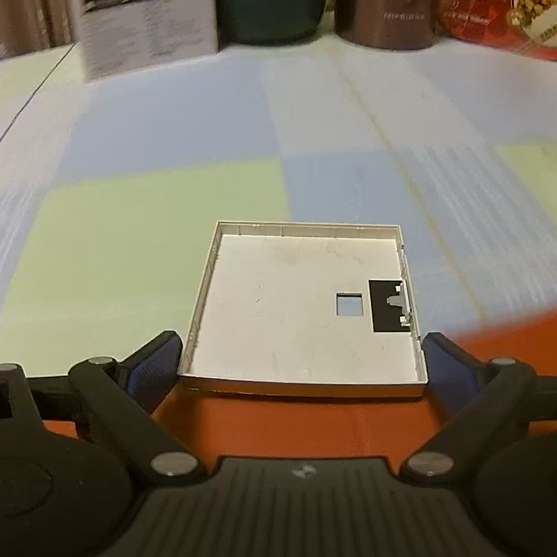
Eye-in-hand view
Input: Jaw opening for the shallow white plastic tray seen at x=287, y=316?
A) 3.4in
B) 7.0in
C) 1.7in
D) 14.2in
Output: A)
